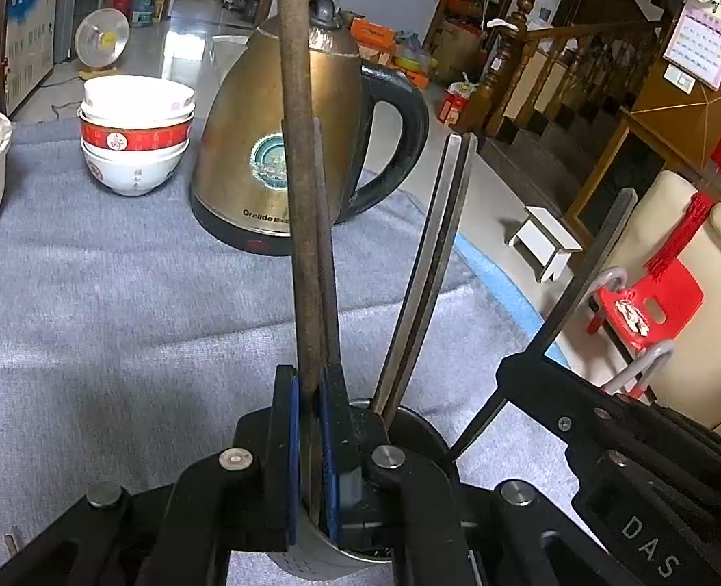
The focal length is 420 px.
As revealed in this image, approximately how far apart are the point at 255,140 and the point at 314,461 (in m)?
0.28

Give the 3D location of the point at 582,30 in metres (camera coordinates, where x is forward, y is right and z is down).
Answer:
(2.444, 1.802, -1.941)

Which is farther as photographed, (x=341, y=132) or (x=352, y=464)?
(x=341, y=132)

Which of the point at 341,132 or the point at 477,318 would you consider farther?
the point at 477,318

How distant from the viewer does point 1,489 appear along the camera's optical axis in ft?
0.53

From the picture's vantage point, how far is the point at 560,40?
8.144 feet

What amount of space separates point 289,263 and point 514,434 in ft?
0.88

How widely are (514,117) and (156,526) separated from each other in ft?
11.04

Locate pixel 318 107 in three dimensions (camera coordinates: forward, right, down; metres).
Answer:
(0.321, -0.032, -0.152)

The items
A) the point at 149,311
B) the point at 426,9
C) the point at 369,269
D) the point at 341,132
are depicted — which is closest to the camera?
the point at 149,311

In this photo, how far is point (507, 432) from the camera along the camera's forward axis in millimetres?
348

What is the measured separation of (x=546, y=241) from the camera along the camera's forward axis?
179.6 cm

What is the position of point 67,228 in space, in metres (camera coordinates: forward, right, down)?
(0.322, -0.273, -0.058)

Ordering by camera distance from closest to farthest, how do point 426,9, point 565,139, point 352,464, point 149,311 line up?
point 352,464 < point 149,311 < point 565,139 < point 426,9

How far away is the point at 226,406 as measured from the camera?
274 mm

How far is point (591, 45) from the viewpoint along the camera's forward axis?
2577 millimetres

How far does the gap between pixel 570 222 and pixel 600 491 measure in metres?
2.32

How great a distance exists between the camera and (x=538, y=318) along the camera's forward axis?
0.49 metres

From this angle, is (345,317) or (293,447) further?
(345,317)

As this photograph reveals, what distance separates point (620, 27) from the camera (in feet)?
8.36

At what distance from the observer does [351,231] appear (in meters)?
0.48

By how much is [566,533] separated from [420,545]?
1.07 inches

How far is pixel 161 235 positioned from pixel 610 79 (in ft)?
12.51
